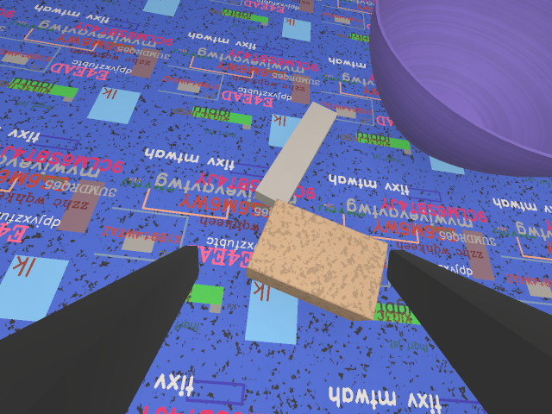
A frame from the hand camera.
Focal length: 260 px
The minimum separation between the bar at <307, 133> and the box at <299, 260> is 0.008 metres.
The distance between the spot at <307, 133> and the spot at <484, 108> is 0.242 metres.
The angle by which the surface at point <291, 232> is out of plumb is 90°.
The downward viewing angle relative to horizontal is 65°.
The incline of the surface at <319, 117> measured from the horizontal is 0°.
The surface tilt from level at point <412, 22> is 54°.
